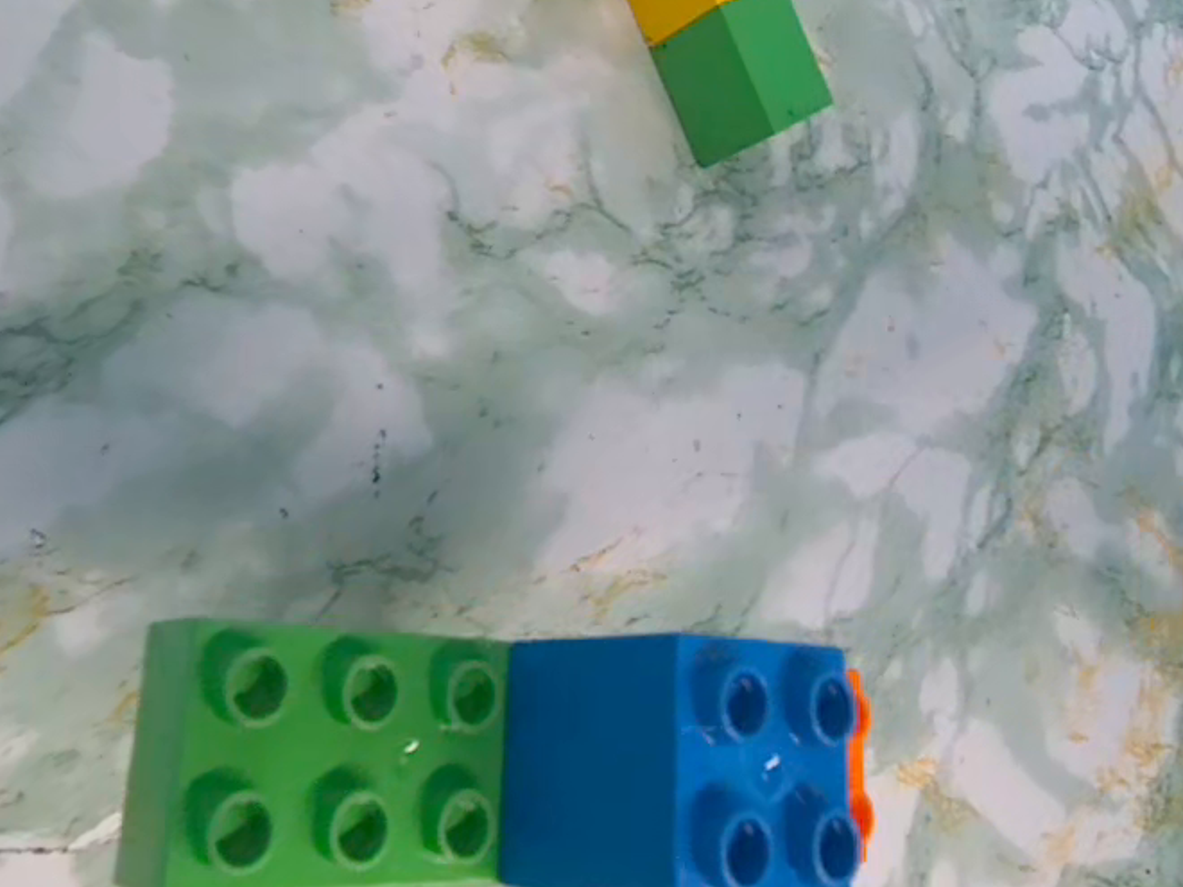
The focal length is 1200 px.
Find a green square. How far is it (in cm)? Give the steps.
Location: (314, 751)
Endpoints: (133, 757), (501, 782)
Apparent size = sqrt((501 - 133)^2 + (782 - 757)^2) = 369 px
Physical size ≈ 5.1 cm
Depth = focal length * physical size / apparent size = 1200 * 5.1 / 369 = 16.6 cm
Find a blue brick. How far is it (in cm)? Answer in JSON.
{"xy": [673, 766], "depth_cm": 14.8}
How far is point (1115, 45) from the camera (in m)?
0.556
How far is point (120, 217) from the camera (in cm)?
25.7
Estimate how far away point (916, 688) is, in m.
0.379
